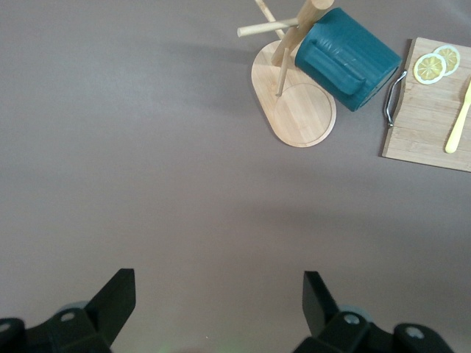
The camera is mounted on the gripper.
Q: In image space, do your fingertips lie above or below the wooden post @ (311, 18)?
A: below
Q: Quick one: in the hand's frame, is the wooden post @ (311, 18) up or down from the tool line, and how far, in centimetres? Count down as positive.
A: -22.5
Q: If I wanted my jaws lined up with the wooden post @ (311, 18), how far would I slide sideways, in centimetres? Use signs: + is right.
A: 9.1
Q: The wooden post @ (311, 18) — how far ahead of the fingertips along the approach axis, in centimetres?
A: 16.5
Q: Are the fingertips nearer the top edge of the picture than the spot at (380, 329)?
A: yes
